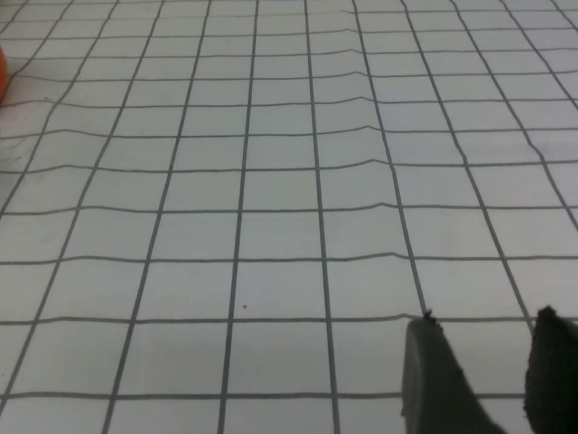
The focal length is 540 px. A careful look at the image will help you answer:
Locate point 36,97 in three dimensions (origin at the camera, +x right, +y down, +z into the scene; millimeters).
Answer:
(-197, -93, 424)

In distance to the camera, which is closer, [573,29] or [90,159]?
[90,159]

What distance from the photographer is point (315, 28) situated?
0.509 meters

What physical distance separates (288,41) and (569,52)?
9.23 inches

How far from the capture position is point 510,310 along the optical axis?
270 mm

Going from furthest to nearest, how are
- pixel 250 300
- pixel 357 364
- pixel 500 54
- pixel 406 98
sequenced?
pixel 500 54 > pixel 406 98 > pixel 250 300 > pixel 357 364

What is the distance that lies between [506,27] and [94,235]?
40.2 centimetres

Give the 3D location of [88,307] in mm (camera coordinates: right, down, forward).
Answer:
(-102, 46, 273)

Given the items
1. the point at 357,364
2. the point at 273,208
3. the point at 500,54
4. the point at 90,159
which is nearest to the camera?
the point at 357,364

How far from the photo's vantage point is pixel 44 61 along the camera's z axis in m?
0.472

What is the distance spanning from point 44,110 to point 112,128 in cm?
6.3

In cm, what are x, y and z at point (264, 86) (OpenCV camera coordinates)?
(-2.0, -10.3, 43.4)

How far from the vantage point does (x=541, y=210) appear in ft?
1.057

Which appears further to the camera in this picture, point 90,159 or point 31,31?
point 31,31

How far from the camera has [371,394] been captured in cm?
23.7

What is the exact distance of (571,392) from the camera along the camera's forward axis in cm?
9.6

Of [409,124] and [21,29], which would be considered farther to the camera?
[21,29]

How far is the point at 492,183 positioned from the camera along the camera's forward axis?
341 millimetres

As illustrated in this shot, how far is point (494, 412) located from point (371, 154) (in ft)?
0.606

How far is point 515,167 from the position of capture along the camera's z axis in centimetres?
35.3

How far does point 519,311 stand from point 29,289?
0.813 feet

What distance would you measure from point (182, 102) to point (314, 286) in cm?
20.7

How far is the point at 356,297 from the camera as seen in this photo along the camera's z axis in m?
0.277
